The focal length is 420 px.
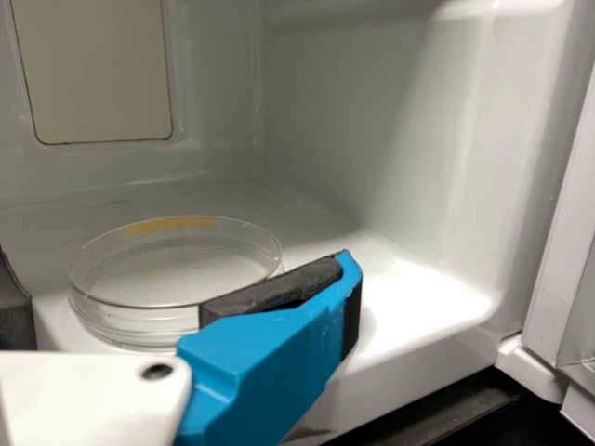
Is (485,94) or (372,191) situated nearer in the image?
(485,94)

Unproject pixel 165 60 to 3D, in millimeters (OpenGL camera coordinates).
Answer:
(-101, 125, -331)

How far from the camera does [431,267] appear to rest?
0.703 ft

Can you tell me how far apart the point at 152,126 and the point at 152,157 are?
2.5 centimetres

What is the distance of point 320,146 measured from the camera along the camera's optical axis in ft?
0.97

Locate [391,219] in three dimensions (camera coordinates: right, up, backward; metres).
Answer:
(0.056, 0.000, -0.237)

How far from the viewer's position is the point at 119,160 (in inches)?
13.45

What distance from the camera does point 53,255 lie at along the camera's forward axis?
0.762 feet

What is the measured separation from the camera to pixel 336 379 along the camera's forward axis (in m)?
0.15

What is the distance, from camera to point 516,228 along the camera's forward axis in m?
0.17

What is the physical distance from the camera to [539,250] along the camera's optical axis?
0.582 ft

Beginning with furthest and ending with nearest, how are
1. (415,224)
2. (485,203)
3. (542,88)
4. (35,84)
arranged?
1. (35,84)
2. (415,224)
3. (485,203)
4. (542,88)

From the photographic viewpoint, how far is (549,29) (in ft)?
0.48

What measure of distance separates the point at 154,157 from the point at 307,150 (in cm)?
13.3

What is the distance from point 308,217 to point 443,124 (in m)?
0.12

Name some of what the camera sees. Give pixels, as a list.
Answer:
- clear petri dish (172, 273)

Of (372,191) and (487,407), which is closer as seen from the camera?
(487,407)

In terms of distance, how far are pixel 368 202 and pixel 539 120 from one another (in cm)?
11.2
